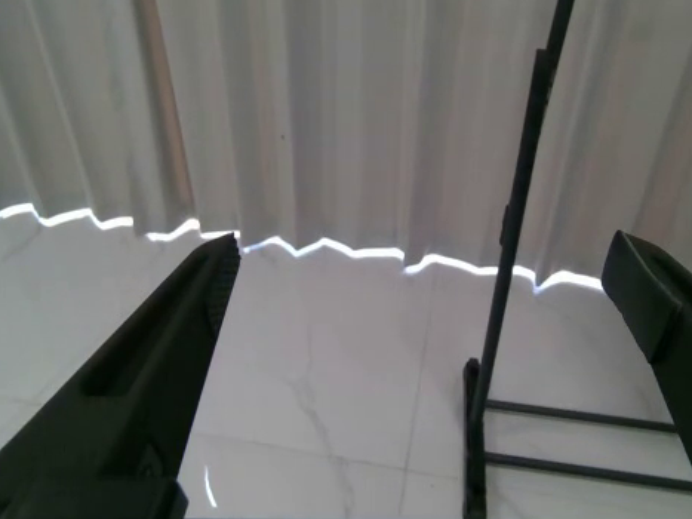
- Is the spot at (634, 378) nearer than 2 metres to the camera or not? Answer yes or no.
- Yes
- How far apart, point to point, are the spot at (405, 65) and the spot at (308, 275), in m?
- 0.65 metres
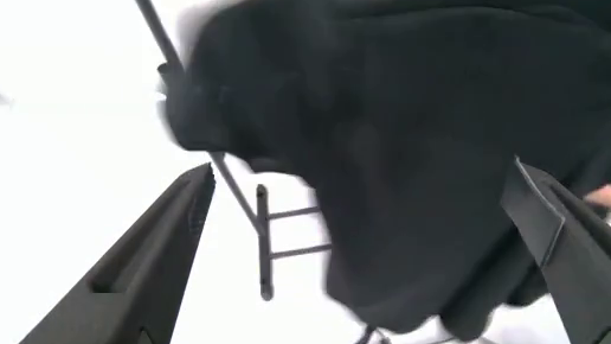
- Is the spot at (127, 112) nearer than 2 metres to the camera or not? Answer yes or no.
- Yes
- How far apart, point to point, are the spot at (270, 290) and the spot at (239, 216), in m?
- 0.28 metres
